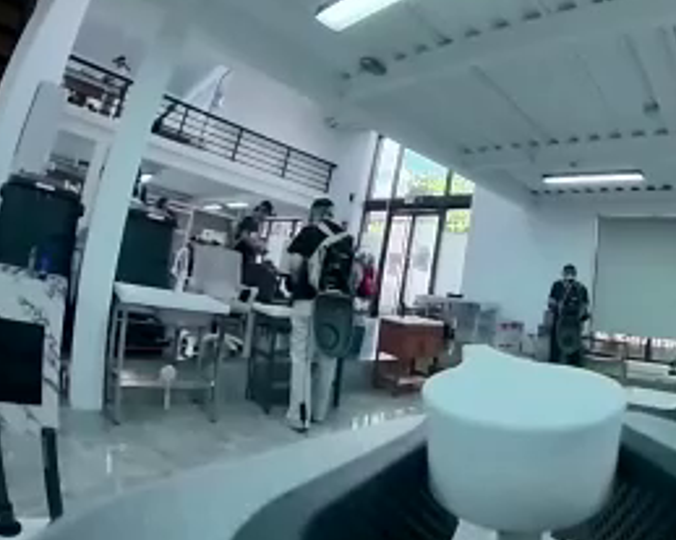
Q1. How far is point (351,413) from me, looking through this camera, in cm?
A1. 341.0cm, roughly.

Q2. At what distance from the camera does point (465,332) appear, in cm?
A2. It's roughly 552.6cm from the lens.

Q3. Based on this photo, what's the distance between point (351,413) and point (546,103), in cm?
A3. Estimated: 324.4cm.

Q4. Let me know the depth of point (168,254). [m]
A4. I'd estimate 3.238m.

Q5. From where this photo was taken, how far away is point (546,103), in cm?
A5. It's roughly 298.3cm from the lens.

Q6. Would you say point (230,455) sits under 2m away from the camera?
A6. No

